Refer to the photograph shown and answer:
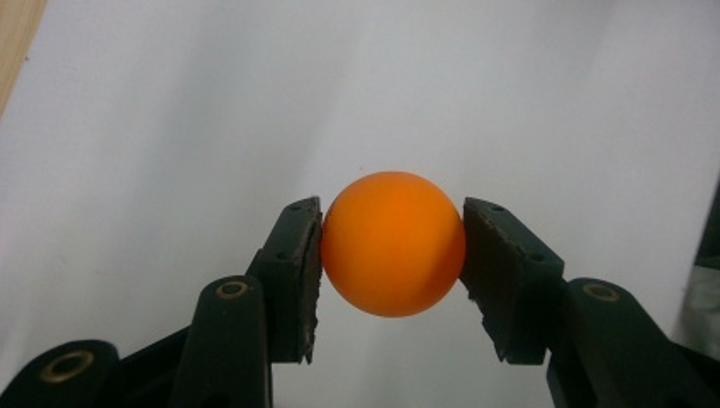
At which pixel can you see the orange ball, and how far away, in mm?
(393, 243), 81 mm

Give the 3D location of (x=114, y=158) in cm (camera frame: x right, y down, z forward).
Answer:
(-17.9, -3.3, 26.7)

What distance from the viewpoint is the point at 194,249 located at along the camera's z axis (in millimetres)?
266

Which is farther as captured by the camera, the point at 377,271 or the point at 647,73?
the point at 647,73

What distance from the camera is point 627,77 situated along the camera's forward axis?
27.4cm

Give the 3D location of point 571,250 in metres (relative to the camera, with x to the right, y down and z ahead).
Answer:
(0.155, 0.034, 0.269)

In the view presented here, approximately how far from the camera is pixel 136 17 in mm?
270

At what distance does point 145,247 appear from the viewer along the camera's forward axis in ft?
0.872

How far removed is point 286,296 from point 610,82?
1.005ft

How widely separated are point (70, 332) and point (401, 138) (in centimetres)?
27.7

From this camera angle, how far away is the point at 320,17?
0.894 feet

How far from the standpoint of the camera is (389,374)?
0.871 ft

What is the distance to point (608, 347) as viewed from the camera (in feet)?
0.166

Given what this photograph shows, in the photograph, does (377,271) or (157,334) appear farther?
(157,334)

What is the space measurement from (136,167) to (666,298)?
0.401 metres

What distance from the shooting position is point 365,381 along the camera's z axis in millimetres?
265

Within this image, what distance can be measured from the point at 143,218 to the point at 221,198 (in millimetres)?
59
